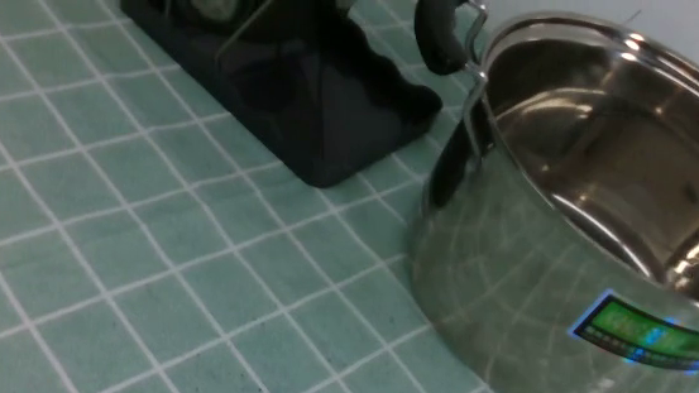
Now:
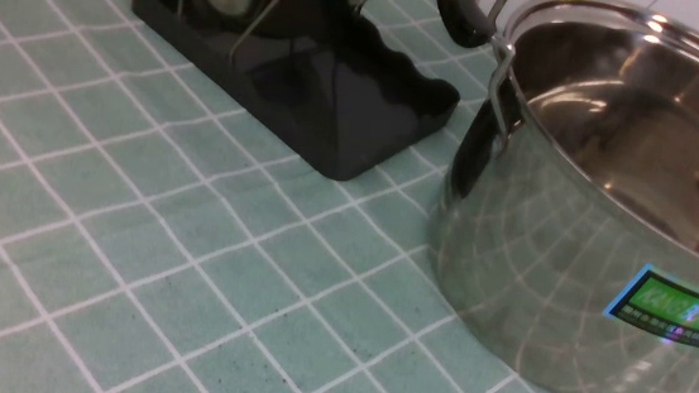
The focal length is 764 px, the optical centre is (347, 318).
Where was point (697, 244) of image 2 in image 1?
[670, 255]
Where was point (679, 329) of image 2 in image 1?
[639, 350]
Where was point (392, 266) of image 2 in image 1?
[369, 274]
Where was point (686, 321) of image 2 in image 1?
[646, 343]
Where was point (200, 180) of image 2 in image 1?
[183, 186]
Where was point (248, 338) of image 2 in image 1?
[226, 346]
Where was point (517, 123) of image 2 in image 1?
[490, 145]
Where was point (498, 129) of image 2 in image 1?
[472, 150]
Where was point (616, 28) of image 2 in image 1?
[593, 45]
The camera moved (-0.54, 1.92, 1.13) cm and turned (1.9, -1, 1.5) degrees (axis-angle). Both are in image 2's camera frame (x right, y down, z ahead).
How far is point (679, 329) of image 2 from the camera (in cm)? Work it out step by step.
In image 1: (639, 350)
Lens distortion: small
Without the rotation = (639, 350) rotated by (-1.9, 1, -1.5) degrees = (656, 368)
Shift in y = 368 - 329 = 39 px
Pixels from centre = 368 - 318 = 50 px
Depth = (focal length * move down - pixels from centre * move ahead) / shift = (764 * 1.92 - 50 * 1.13) / 39 = (1466.88 - 56.5) / 39 = 1410.38 / 39 = 36.2 cm
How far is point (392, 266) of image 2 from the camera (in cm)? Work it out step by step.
In image 1: (369, 274)
Lens distortion: small
Without the rotation = (369, 274) rotated by (-1.9, 1, -1.5) degrees = (381, 299)
Shift in y = 299 - 266 = 33 px
Pixels from centre = 299 - 318 = -19 px
Depth = (focal length * move down - pixels from centre * move ahead) / shift = (764 * 1.92 - (-19) * 1.13) / 33 = (1466.88 - (-21.47)) / 33 = 1488.35 / 33 = 45.1 cm
